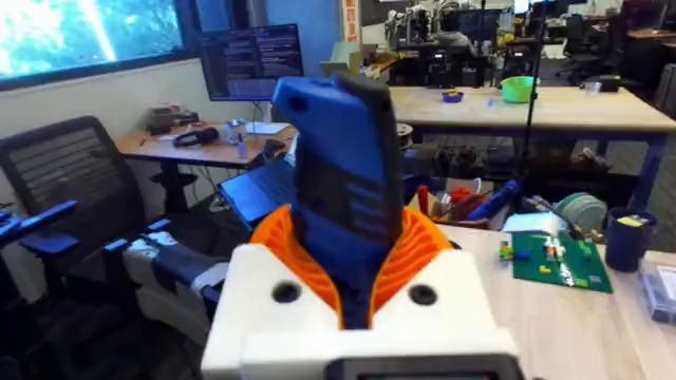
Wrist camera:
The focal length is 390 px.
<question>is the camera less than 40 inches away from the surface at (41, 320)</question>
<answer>no</answer>
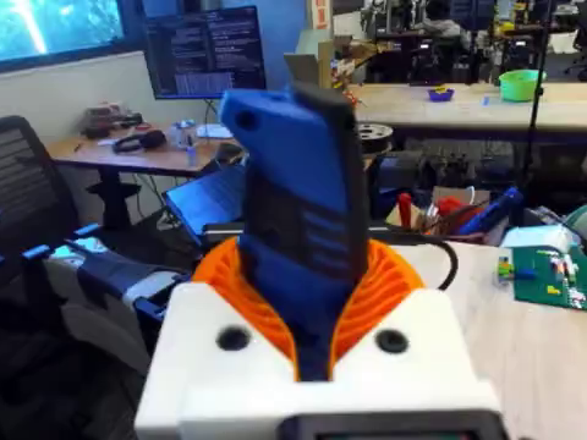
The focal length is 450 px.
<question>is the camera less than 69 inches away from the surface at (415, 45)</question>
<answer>no</answer>
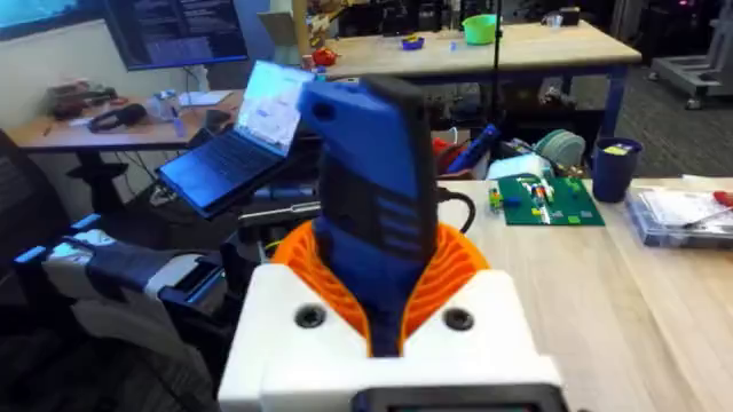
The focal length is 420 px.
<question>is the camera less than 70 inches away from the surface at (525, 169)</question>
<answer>yes</answer>
